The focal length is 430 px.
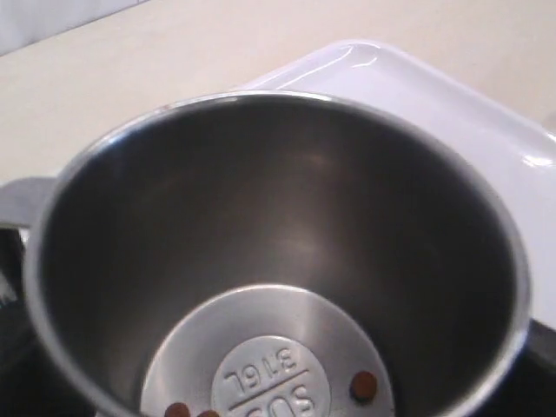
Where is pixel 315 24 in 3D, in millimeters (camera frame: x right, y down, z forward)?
(29, -120, 313)

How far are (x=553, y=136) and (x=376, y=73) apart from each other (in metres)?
0.106

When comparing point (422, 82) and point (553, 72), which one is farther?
point (553, 72)

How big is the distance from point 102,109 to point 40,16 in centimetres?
8.7

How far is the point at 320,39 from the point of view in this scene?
11.83 inches

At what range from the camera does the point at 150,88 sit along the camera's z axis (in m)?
0.254

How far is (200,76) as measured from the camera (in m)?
0.266

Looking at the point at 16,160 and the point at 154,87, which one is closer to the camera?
the point at 16,160

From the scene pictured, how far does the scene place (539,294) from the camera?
7.06 inches

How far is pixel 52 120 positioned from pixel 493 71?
0.274m

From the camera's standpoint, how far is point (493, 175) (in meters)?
0.222

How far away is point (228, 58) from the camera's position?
0.281 metres

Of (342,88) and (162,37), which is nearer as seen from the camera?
(342,88)

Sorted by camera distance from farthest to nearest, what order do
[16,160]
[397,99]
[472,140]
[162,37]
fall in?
1. [162,37]
2. [397,99]
3. [472,140]
4. [16,160]

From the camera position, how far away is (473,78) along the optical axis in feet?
0.922

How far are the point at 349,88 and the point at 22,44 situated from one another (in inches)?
8.08

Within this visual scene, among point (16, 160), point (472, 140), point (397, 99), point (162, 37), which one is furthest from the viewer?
point (162, 37)

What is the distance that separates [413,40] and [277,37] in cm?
9.8

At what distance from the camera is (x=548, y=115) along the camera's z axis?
261 millimetres

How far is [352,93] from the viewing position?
26.1 centimetres

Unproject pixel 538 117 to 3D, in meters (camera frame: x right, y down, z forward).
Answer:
(0.156, -0.043, 0.258)

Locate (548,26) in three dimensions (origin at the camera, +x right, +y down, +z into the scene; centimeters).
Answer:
(21.5, -12.8, 34.0)

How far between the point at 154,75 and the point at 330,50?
0.114 meters
